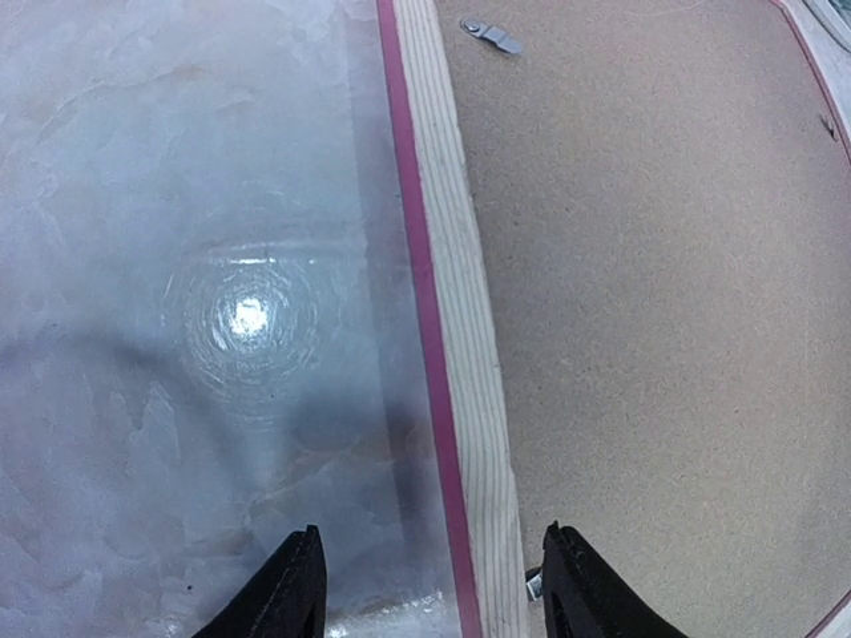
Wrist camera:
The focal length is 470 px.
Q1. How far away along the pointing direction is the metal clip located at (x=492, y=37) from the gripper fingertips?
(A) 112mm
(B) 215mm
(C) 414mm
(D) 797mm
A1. A

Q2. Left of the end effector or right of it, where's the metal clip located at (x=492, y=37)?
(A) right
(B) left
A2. A

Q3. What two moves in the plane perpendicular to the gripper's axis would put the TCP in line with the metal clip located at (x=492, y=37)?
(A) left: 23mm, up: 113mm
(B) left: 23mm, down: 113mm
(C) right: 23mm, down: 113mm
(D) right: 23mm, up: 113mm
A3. D

